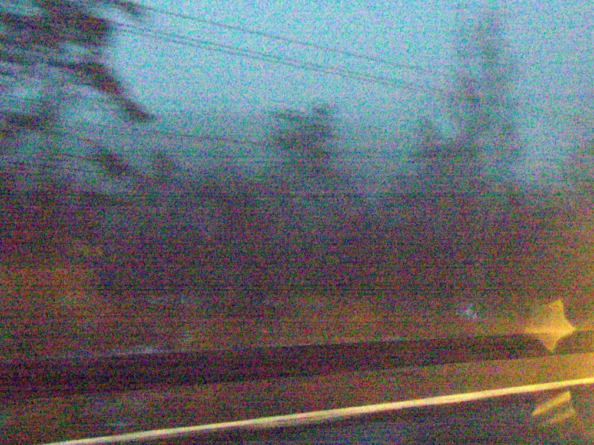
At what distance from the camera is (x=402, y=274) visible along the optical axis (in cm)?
4737

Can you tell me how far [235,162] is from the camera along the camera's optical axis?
3490 cm

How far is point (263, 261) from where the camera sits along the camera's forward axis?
97.6 feet

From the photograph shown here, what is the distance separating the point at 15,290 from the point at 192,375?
46.5 ft

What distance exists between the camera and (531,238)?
118ft

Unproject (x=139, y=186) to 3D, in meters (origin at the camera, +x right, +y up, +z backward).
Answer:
(-7.73, 1.68, -28.97)

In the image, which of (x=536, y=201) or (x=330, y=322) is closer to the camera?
(x=330, y=322)

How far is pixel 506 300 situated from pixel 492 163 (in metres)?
10.1

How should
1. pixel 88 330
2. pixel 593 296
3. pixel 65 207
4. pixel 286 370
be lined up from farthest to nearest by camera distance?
pixel 65 207 > pixel 593 296 > pixel 88 330 > pixel 286 370

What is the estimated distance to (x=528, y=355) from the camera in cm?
869

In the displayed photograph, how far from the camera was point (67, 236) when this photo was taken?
31089mm

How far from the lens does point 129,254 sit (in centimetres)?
5097

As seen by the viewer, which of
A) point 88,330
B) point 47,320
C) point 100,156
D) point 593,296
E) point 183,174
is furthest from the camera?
point 183,174

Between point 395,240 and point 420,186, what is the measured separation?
15.4 m

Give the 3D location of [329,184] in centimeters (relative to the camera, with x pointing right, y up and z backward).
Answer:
(175, 193, -3118)

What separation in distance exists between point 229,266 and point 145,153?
27882 mm

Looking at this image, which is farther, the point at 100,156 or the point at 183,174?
the point at 183,174

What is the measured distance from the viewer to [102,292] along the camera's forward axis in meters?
19.9

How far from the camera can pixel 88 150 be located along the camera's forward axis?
33277 mm

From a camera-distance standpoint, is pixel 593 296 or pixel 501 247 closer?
pixel 593 296

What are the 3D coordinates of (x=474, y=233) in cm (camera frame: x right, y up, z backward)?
(1103, -67, -3581)

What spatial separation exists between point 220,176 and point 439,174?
1803 cm

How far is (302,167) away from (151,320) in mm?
12404
